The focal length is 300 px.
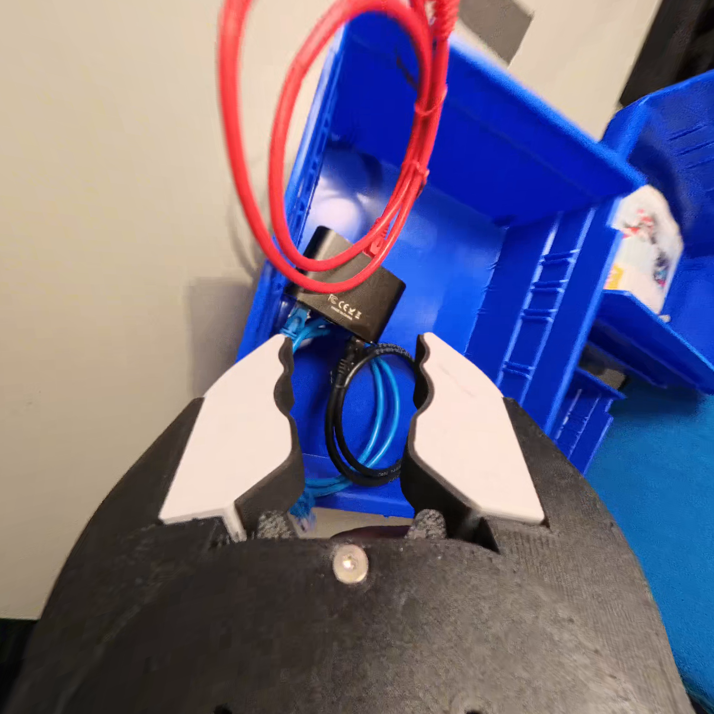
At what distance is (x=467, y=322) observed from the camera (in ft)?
0.970

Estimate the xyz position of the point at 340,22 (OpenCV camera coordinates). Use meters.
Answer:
(-0.005, -0.109, 0.097)

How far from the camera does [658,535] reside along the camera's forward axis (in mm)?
384

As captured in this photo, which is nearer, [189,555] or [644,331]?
[189,555]

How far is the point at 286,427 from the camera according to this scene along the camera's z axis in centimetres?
8.1

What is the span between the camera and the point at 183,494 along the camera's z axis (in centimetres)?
6.5

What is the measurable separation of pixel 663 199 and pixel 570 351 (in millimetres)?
322

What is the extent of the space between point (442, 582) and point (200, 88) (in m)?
0.300

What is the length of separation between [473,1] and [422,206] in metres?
0.167

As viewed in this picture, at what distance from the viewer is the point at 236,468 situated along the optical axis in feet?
0.229

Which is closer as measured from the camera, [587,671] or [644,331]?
[587,671]

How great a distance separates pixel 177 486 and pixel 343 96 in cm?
23.7

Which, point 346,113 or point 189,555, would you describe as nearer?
point 189,555

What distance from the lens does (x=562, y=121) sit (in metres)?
0.175

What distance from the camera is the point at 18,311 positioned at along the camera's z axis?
7.93 inches

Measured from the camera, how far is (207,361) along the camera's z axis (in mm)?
240

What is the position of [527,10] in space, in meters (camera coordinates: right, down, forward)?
(0.149, -0.303, 0.262)

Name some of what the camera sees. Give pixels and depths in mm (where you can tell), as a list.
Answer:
- black cord [336, 417]
- red cord [328, 154]
- blue bin [483, 135]: 196 mm
- blue cord [380, 409]
- black switch [366, 298]: 207 mm
